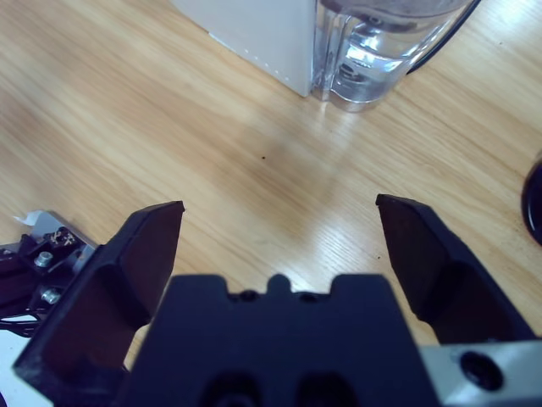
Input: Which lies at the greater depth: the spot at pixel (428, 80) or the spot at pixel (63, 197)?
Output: I think the spot at pixel (63, 197).
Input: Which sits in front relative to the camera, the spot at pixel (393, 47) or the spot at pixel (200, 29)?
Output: The spot at pixel (393, 47) is in front.
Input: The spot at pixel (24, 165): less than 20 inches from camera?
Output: Yes
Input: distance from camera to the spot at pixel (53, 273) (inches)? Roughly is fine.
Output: About 10 inches.
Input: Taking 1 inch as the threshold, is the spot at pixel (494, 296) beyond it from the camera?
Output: Yes
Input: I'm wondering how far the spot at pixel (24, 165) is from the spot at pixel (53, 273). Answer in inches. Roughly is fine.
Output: Roughly 6 inches.
